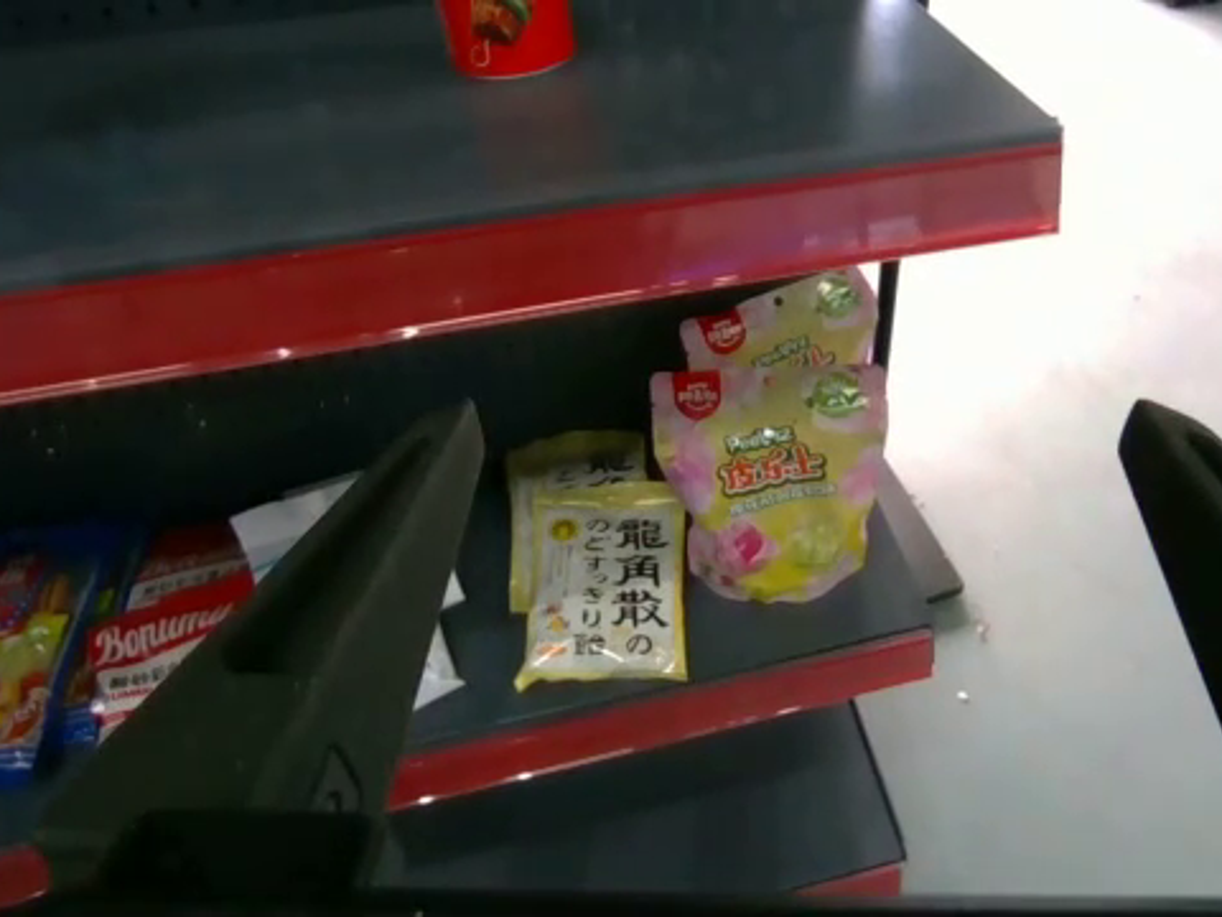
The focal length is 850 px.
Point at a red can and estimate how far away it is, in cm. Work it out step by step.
Position in the image: (512, 39)
Edges: (449, 39), (574, 39)
Span in pixels = 574 - 449 = 125 px
Actual span: about 6.3 cm
Depth = focal length * actual span / span in pixels = 850 * 6.3 / 125 = 42.8 cm
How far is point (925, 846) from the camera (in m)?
1.119
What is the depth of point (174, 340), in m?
0.318
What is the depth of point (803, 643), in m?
0.683
